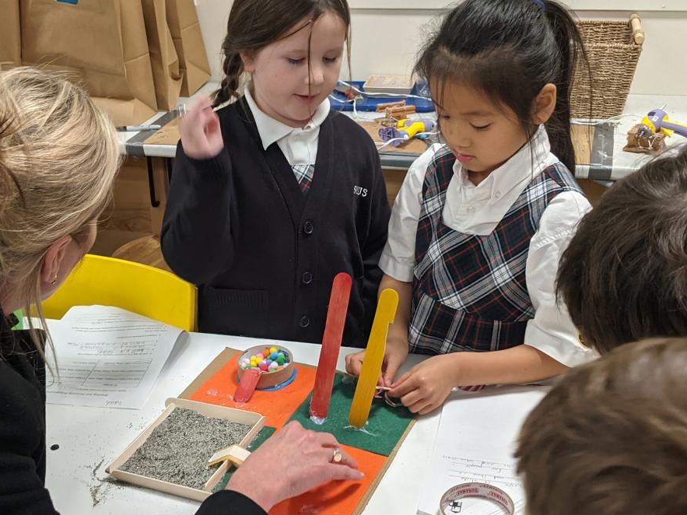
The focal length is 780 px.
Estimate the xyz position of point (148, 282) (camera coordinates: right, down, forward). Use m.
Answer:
(-0.36, 0.04, 1.44)

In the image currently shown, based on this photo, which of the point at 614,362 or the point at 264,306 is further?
the point at 264,306

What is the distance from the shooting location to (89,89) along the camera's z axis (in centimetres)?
242

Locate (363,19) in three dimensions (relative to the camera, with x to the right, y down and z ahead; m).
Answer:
(0.07, -0.84, 2.73)

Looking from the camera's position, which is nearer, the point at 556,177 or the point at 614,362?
the point at 614,362

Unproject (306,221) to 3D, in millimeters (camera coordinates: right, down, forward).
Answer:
(-67, -67, 1434)

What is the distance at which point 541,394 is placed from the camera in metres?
1.14

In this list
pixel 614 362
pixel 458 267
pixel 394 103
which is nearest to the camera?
pixel 614 362

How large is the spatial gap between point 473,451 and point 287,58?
733 millimetres

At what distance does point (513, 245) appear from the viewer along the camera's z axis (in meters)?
1.21

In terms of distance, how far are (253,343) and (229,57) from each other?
1.77ft

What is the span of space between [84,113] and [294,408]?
517mm

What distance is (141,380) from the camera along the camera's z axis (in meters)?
1.24

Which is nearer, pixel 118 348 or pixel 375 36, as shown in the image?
pixel 118 348

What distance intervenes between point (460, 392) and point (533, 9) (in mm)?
602

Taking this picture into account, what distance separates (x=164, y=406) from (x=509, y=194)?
0.62m

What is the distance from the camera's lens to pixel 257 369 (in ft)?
3.91

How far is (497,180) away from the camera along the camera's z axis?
3.97 feet

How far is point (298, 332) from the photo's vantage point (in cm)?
149

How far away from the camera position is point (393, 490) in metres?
0.98

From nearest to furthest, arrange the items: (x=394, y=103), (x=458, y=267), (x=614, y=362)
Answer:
(x=614, y=362) → (x=458, y=267) → (x=394, y=103)

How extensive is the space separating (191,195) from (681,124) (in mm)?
1596

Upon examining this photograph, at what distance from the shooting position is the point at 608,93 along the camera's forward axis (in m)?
2.24
